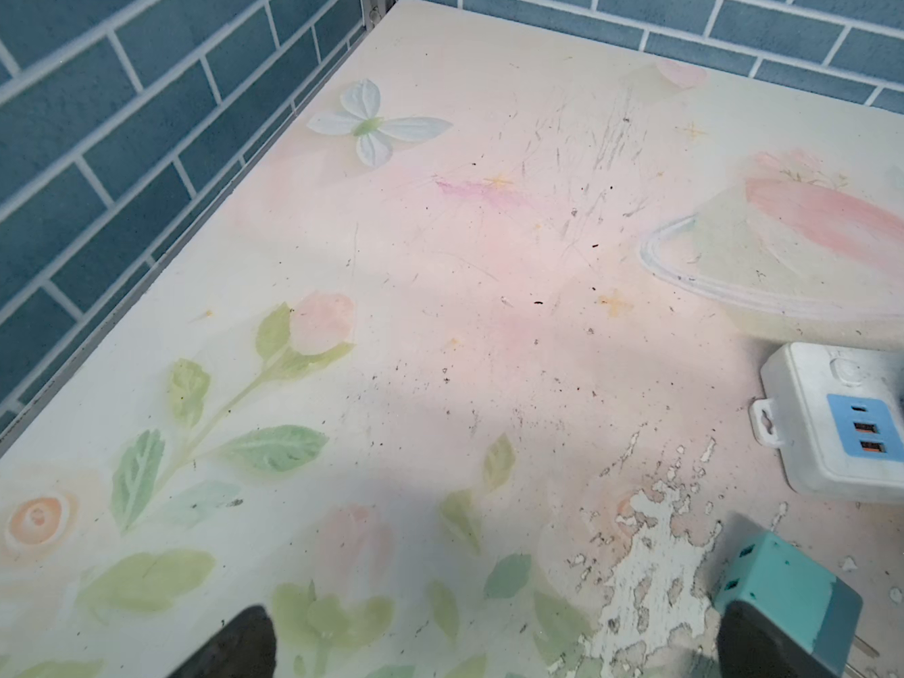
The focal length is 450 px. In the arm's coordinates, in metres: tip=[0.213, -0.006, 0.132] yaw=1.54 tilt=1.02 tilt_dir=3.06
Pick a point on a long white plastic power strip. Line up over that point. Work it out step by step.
Long white plastic power strip: pixel (840, 459)
Going straight down, the gripper lands at: (459, 646)
Error right in the image ≈ 0.192 m
Error up in the image ≈ 0.076 m
Image right, in the arm's axes = (cos(yaw), sin(yaw)) = (cos(1.54), sin(1.54)) = (0.031, 1.000)
Image up, in the arm's axes = (-sin(yaw), cos(yaw)) = (-1.000, 0.031)
Move = error right × image right + error up × image up = 0.192 × (0.031, 1.000) + 0.076 × (-1.000, 0.031) = (-0.070, 0.194) m
New position = tip + move = (0.213, -0.006) + (-0.070, 0.194) = (0.143, 0.188) m
Length of the move = √((-0.070)² + 0.194²) = 0.206 m
Lined up before the move (within 0.02 m)? 0.206 ≥ 0.02, so no
